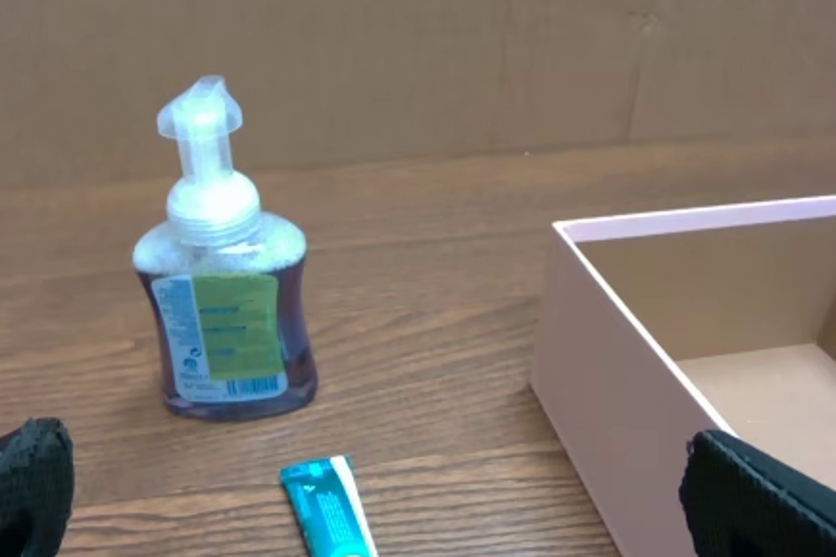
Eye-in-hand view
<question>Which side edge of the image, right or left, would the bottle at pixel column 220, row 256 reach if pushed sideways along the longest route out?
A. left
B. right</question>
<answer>B. right</answer>
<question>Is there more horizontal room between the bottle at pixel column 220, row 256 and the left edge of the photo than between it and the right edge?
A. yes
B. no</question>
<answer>B. no</answer>
